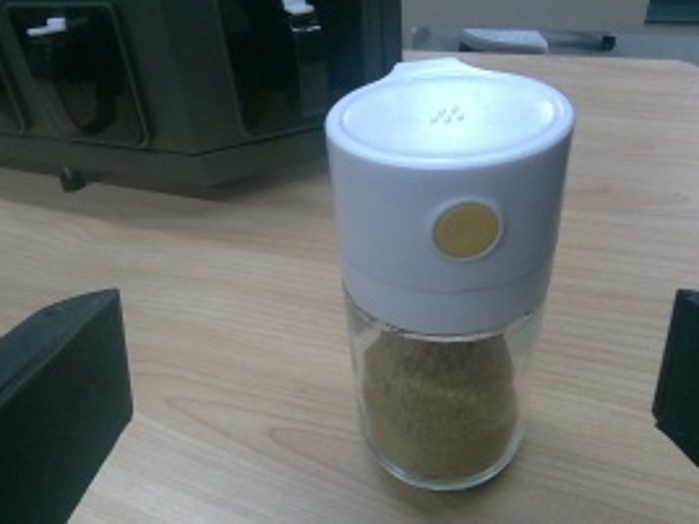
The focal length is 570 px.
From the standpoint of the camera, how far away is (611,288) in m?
0.298

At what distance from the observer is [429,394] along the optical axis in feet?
0.574

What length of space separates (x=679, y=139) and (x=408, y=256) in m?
0.378

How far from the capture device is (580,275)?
30.9cm

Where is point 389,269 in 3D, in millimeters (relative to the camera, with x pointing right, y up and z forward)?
(10, -2, 148)

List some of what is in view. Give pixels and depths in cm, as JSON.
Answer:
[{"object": "button jar", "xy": [449, 272], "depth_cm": 14.3}]

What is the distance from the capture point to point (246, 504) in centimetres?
21.4

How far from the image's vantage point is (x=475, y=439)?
0.619ft

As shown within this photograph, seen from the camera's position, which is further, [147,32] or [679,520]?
[147,32]

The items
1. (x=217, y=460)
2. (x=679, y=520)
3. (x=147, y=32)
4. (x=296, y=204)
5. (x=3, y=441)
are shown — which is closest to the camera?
(x=3, y=441)

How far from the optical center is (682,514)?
0.197m

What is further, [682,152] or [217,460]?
[682,152]

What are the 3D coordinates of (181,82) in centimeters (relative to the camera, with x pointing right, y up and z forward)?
(-10.1, 10.8, 34.1)

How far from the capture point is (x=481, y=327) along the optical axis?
0.511 feet

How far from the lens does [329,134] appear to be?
0.146 m

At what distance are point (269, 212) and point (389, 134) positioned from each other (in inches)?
10.13

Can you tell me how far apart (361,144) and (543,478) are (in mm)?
151

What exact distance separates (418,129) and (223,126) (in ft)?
0.820
